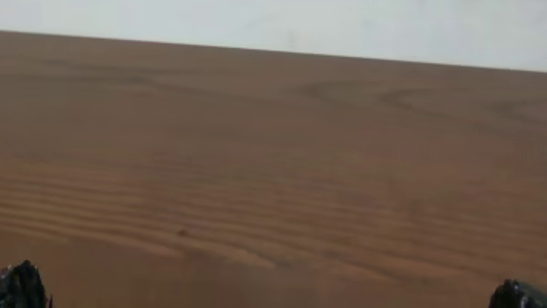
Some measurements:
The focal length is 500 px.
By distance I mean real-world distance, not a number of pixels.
Pixel (195,193) and pixel (472,214) sit about 0.208 meters from each other.
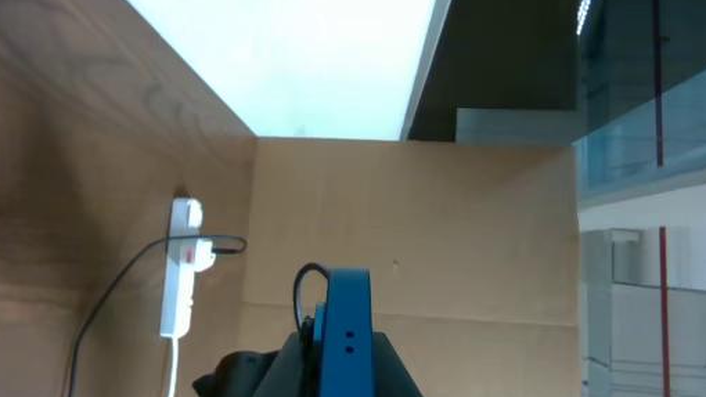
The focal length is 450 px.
Pixel (471,327) and pixel (535,68) sit about 0.597 meters from each other.
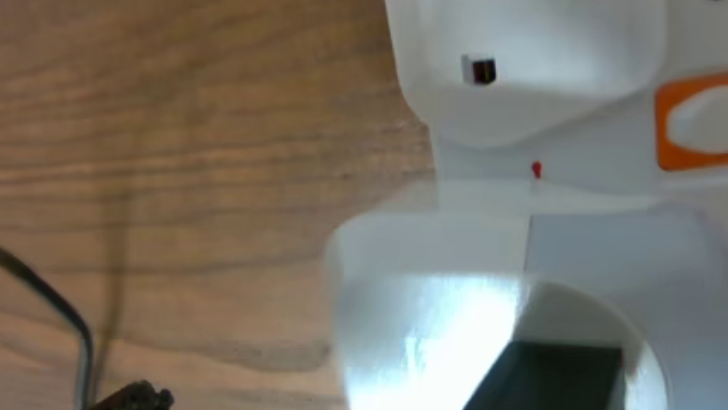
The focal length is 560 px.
Pixel (493,93) and pixel (319,238) sit about 0.080 meters from each other.
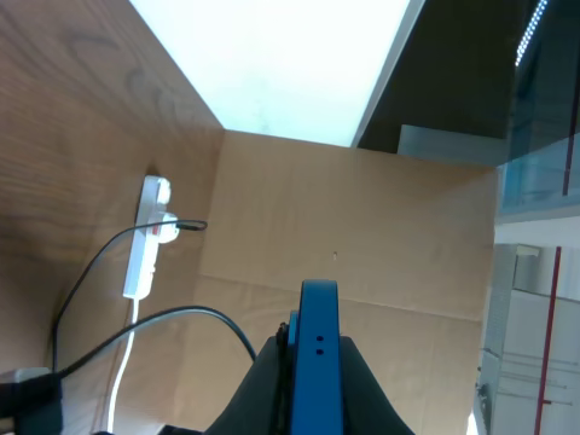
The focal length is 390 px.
Pixel (306,132) and pixel (214,228) sit about 0.361 meters from each other.
